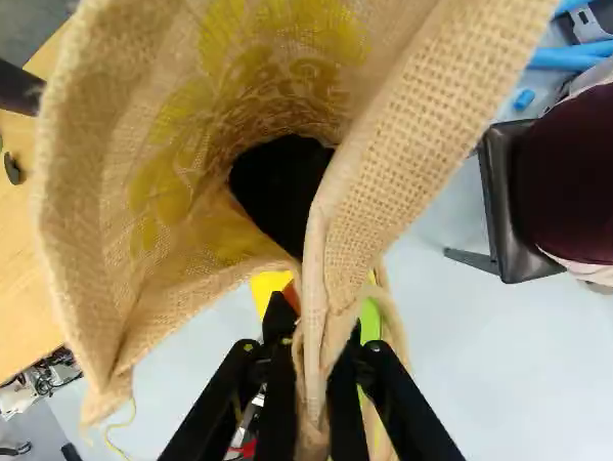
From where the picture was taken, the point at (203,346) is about 1281 millimetres away.
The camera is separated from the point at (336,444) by 80 millimetres.
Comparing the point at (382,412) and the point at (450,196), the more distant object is the point at (450,196).
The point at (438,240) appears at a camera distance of 1121 millimetres.
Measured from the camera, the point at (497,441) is 1093 millimetres away.
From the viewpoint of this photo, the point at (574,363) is 1028 millimetres away.
